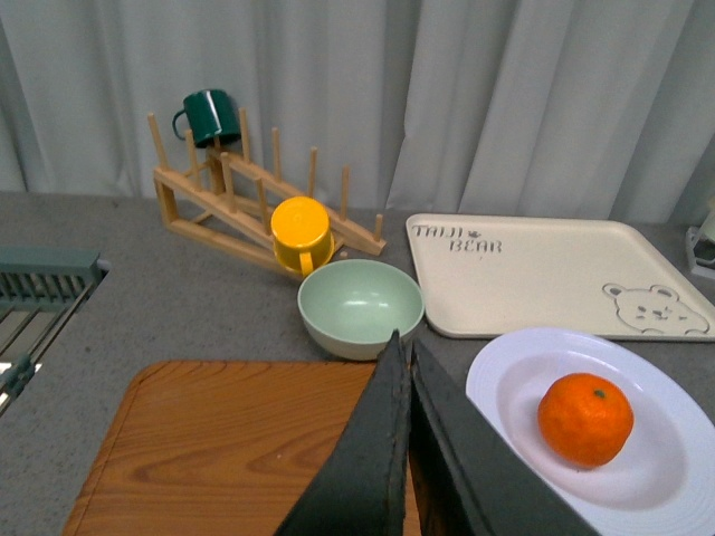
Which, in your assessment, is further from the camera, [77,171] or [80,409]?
[77,171]

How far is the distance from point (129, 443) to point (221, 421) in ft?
0.254

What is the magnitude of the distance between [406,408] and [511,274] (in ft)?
1.959

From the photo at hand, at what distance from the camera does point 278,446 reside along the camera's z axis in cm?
38.5

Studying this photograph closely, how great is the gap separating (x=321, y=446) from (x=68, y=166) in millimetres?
651

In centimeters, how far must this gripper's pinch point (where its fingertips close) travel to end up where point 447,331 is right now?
42.6

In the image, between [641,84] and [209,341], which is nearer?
[209,341]

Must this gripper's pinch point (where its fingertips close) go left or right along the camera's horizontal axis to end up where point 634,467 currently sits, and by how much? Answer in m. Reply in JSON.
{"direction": "right", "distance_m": 0.235}

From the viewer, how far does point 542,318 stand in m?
0.558

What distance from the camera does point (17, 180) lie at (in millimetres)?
749

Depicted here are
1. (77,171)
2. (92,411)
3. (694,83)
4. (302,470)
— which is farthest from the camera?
(77,171)

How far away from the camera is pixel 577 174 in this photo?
0.723 m

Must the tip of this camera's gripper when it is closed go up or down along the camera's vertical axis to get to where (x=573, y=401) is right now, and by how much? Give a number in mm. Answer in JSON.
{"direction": "down", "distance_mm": 88}

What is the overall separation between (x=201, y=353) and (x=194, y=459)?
13.4cm

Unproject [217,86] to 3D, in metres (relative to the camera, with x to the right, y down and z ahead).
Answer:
(-0.208, -0.281, 0.661)

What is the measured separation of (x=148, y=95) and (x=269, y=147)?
0.628ft

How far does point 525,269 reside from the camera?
64.8 cm

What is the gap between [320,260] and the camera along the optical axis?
54.2 centimetres

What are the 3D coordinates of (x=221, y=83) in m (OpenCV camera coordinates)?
(-0.201, -0.286, 0.660)

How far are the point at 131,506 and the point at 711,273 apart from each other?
0.804 m

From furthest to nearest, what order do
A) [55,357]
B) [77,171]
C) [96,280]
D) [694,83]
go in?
[77,171], [694,83], [96,280], [55,357]

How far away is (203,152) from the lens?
0.707 m

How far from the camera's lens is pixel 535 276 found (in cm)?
63.6

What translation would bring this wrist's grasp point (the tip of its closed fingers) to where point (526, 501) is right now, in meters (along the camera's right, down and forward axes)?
(0.012, 0.012, -0.043)

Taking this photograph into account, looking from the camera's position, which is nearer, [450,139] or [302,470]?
[302,470]

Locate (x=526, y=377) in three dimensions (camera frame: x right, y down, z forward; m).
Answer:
(0.176, 0.107, 0.462)

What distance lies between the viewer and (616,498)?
14.39 inches
